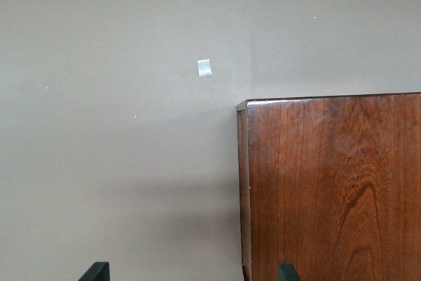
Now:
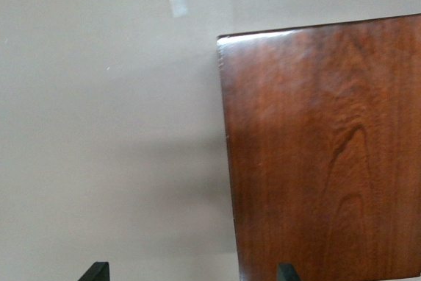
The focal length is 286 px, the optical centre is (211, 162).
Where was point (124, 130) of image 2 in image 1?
[144, 173]
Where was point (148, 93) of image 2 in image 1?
[170, 140]
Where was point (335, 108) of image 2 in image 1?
[347, 167]
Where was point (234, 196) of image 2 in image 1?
[252, 243]
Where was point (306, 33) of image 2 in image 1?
[322, 102]
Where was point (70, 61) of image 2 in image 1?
[101, 108]
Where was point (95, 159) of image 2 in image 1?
[113, 198]
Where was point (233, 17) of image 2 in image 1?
[252, 79]
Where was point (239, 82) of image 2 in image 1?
[263, 139]
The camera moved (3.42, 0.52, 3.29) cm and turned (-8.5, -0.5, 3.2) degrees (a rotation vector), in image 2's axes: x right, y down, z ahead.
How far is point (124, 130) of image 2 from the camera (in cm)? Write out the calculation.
Same point in image 1: (144, 173)
Lens distortion: small
Without the rotation = (144, 173) rotated by (8.5, 0.5, -3.2) degrees = (146, 134)
Parallax in x = 146 - 124 = 22 px
Pixels from centre = 146 - 211 = -65 px
Depth = (focal length * move right - pixels from centre * move ahead) / parallax = (286 * 3.42 - (-65) * 3.29) / 22 = (978.12 - (-213.85)) / 22 = 1191.97 / 22 = 54.2 cm
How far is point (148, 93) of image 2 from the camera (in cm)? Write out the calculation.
Same point in image 1: (170, 140)
Lens distortion: small
Without the rotation = (170, 140) rotated by (8.5, 0.5, -3.2) degrees = (169, 99)
Parallax in x = 169 - 148 = 21 px
Pixels from centre = 169 - 211 = -42 px
Depth = (focal length * move right - pixels from centre * move ahead) / parallax = (286 * 3.42 - (-42) * 3.29) / 21 = (978.12 - (-138.18)) / 21 = 1116.3 / 21 = 53.2 cm
